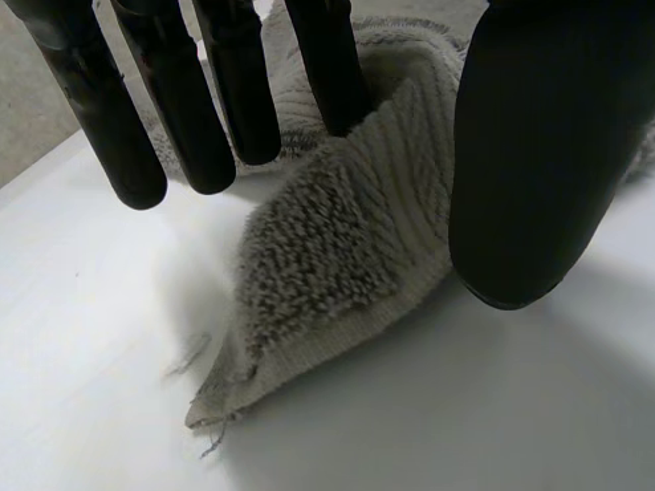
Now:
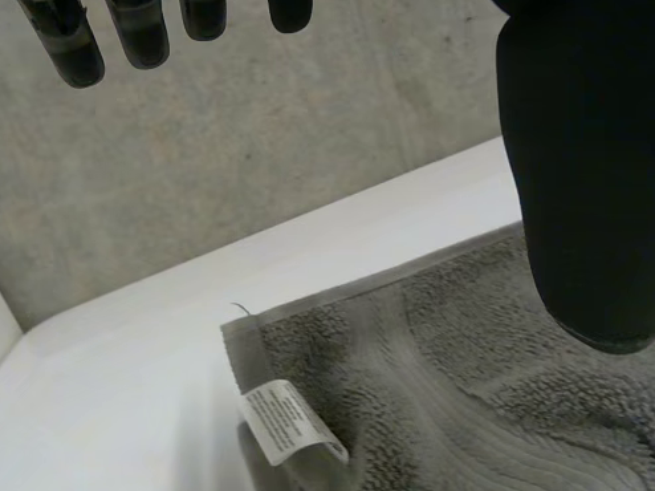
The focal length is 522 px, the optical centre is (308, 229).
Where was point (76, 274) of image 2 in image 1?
out of view
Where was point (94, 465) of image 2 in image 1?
[6, 293]
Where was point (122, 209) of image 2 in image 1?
out of view
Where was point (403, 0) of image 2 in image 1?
out of view
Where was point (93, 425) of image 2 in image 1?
out of view
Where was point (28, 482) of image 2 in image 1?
out of view
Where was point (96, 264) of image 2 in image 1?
out of view
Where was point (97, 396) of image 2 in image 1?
out of view
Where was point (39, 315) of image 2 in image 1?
out of view
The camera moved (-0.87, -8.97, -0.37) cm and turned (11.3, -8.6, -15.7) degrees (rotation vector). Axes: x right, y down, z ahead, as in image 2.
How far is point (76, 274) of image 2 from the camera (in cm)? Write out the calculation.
In image 1: out of view, so can't triangulate
Depth by eye ≈ 68.0 cm
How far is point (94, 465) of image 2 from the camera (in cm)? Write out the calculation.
In image 1: (6, 293)
Lens distortion: small
Without the rotation = (6, 293) rotated by (-11.3, 8.6, 15.7) degrees = (76, 320)
Shift in y = 320 - 465 = -145 px
Pixels from centre = 320 - 229 = 91 px
Depth = (focal length × move down - pixels from centre × move ahead) / shift = (522 × (-8.97) - 91 × (-0.37)) / (-145) = (-4682.34 - (-33.67)) / (-145) = -4648.67 / (-145) = 32.1 cm
